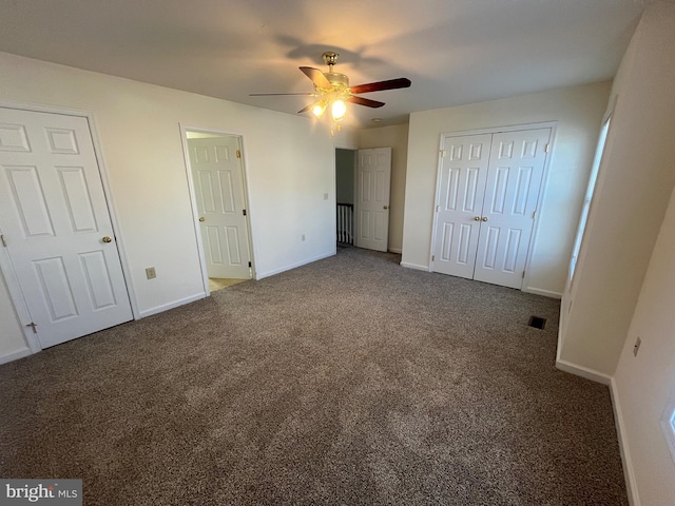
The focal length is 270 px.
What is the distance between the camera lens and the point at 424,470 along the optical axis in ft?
4.61

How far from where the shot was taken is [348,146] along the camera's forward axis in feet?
17.0

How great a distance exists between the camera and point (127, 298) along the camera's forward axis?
286cm

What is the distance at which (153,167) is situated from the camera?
9.37ft

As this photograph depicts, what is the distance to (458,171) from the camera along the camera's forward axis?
12.4 ft

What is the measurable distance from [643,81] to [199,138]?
4.30 m

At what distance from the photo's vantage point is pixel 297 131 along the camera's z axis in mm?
4203

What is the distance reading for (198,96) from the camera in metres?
3.06

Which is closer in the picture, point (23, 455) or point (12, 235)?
point (23, 455)

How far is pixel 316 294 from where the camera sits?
11.6 feet

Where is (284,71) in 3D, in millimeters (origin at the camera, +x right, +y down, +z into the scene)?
(-477, -1629, 2395)

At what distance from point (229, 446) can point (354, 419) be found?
2.48 feet

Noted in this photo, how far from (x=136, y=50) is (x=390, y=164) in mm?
3982

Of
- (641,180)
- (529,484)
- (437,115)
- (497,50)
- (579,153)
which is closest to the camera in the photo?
(529,484)

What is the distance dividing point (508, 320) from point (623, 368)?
106 centimetres

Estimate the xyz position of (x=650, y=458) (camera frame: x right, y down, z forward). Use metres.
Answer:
(1.40, 0.92, 1.20)

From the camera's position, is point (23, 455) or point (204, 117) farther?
point (204, 117)

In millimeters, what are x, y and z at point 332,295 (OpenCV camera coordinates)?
(-62, 559, 3502)

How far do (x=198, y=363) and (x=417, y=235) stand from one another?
347 cm

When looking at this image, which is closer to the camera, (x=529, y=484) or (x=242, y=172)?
(x=529, y=484)

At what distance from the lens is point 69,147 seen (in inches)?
92.5

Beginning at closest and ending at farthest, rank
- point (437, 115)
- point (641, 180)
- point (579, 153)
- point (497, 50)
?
1. point (641, 180)
2. point (497, 50)
3. point (579, 153)
4. point (437, 115)

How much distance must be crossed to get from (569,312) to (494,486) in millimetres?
1594
